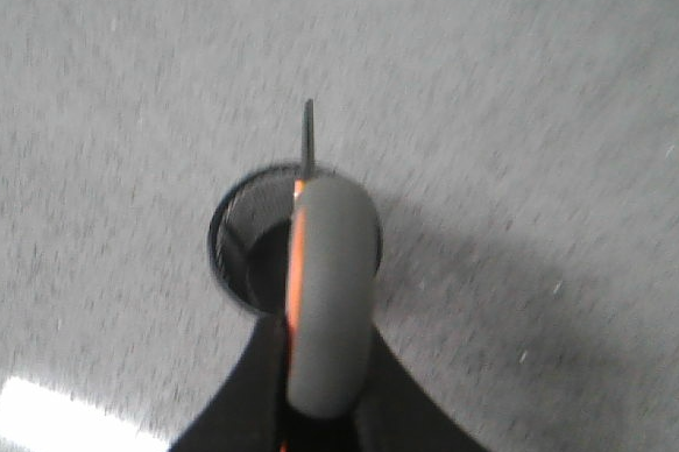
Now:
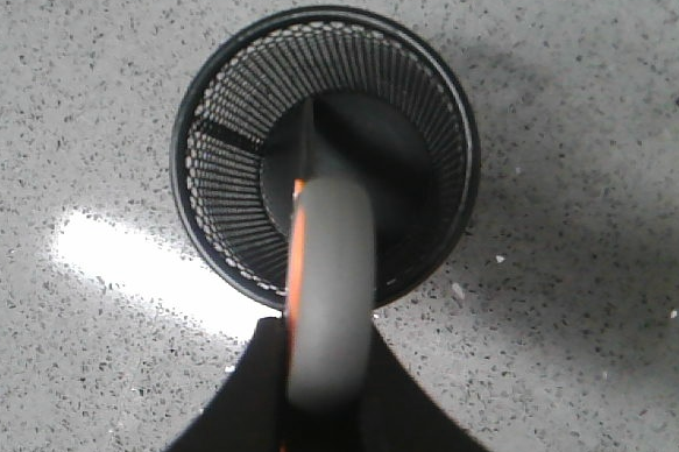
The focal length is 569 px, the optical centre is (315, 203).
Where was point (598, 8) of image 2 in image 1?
[456, 170]
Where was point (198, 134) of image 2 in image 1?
[218, 231]
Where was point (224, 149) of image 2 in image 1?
[231, 245]
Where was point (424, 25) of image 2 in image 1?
[354, 176]
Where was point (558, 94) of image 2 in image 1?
[437, 219]
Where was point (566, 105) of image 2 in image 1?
[442, 226]
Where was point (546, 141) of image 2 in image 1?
[432, 248]
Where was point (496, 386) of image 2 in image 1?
hidden
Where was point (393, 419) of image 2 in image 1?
on the gripper
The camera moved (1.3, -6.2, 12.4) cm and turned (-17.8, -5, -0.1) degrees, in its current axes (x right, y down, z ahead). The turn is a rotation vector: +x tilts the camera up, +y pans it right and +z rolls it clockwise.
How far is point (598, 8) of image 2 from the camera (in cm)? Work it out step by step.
Match in image 1: (456, 170)
Lens distortion: small
Corrected for the turn = (456, 170) rotated by (17.8, 5, 0.1) degrees = (523, -20)
Disparity in x = 523 - 598 = -75 px
Pixels from centre = 523 - 315 = 208 px
Depth = (focal length * move right - pixels from centre * move ahead) / disparity = (569 * 1.3 - 208 * 12.4) / (-75) = (739.7 - 2579.2) / (-75) = -1839.5 / (-75) = 24.5 cm
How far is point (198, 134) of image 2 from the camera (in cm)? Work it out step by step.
Match in image 1: (218, 231)
Lens distortion: small
Corrected for the turn = (218, 231) rotated by (17.8, 5, 0.1) degrees = (267, 51)
Disparity in y = 51 - 134 = -83 px
Pixels from centre = 51 - 203 = -152 px
Depth = (focal length * move down - pixels from centre * move ahead) / disparity = (569 * (-6.2) - (-152) * 12.4) / (-83) = (-3527.8 - (-1884.8)) / (-83) = -1643 / (-83) = 19.8 cm
